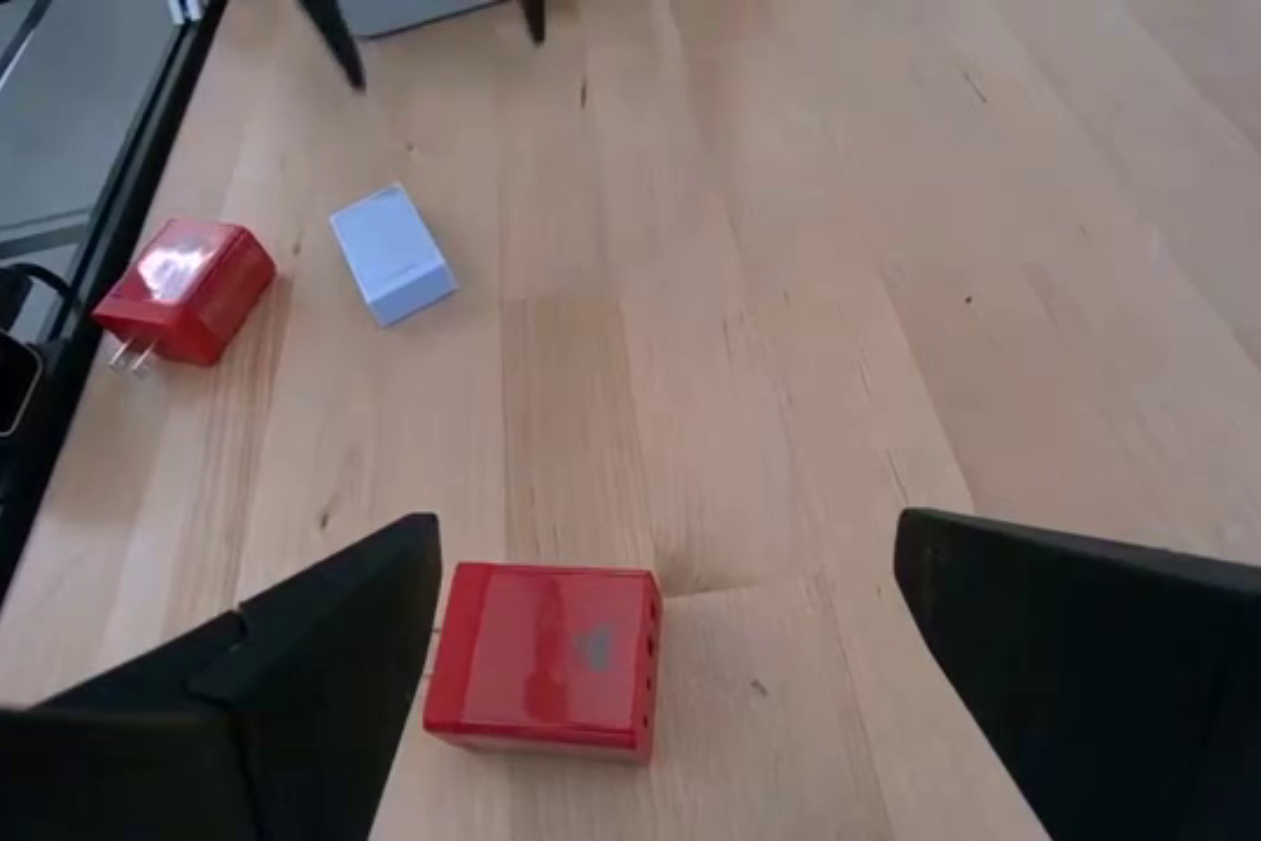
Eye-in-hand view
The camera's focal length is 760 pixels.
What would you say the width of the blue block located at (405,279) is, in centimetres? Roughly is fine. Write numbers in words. Three centimetres.
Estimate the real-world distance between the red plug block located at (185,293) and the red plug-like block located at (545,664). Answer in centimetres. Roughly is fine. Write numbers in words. Twenty-two centimetres.
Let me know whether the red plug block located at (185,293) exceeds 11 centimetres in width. No.
